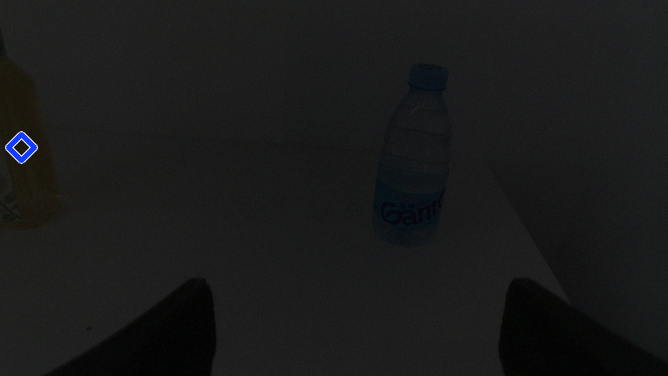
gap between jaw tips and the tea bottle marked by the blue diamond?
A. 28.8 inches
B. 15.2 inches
B.
